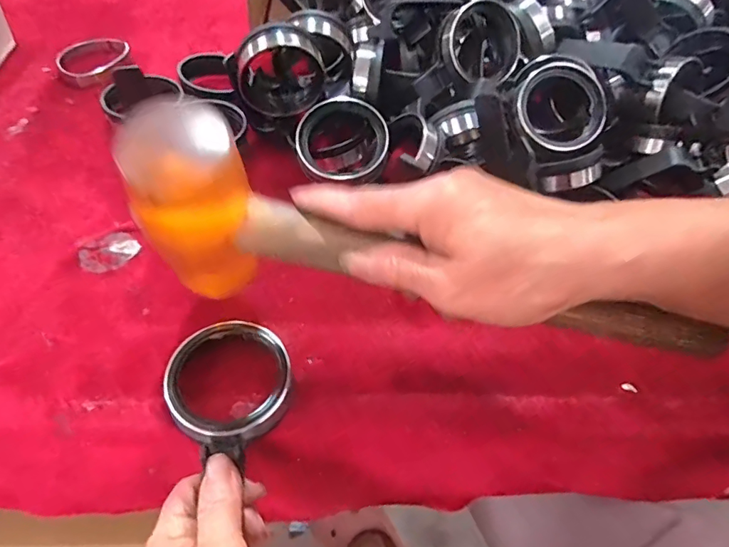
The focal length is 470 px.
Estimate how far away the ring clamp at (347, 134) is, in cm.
37.0
